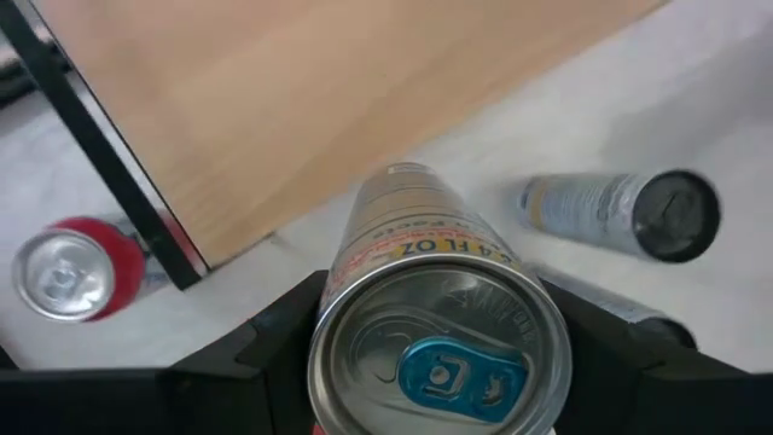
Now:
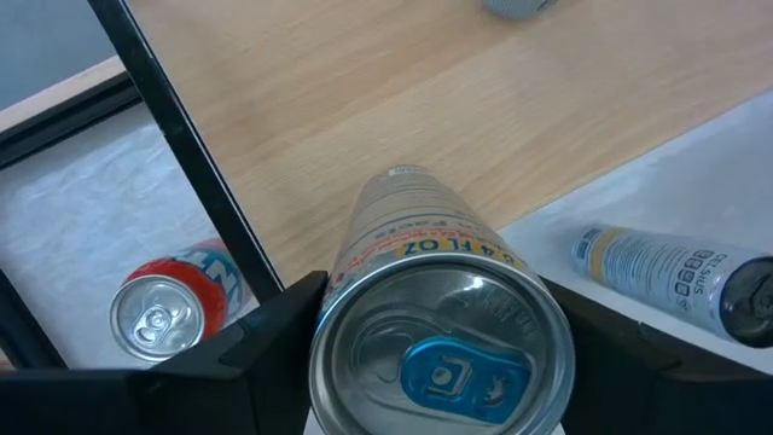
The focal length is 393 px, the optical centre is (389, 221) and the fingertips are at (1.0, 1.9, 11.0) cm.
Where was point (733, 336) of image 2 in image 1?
[653, 255]
